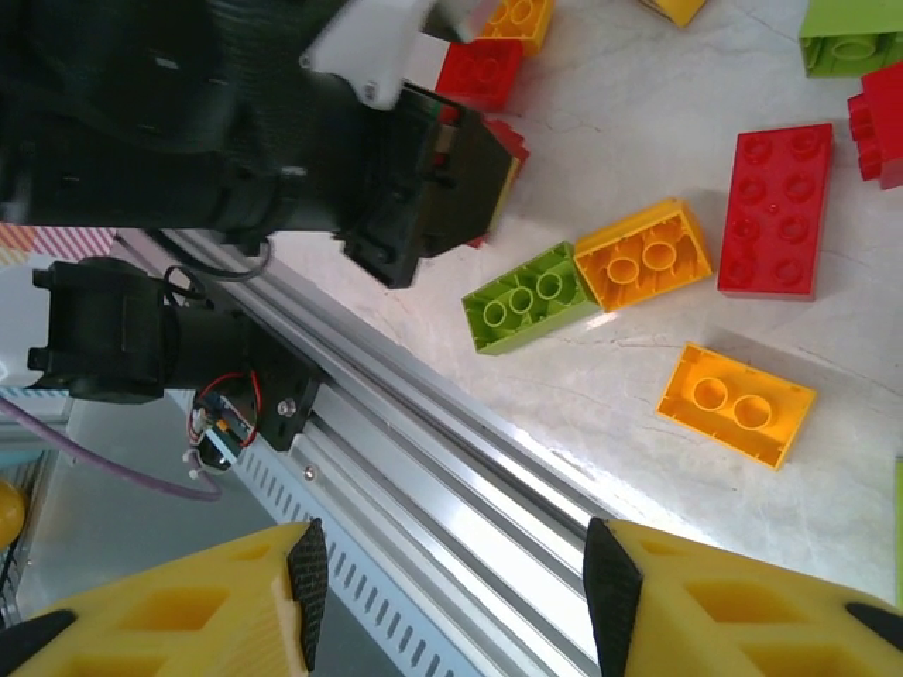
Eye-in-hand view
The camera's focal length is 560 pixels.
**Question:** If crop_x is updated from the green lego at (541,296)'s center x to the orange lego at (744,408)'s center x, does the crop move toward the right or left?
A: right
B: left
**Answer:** A

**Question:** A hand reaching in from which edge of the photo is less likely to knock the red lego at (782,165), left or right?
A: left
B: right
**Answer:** A

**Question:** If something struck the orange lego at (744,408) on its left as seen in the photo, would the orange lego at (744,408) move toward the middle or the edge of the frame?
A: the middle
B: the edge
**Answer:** B

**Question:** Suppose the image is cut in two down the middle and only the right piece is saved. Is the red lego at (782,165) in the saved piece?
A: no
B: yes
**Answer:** B

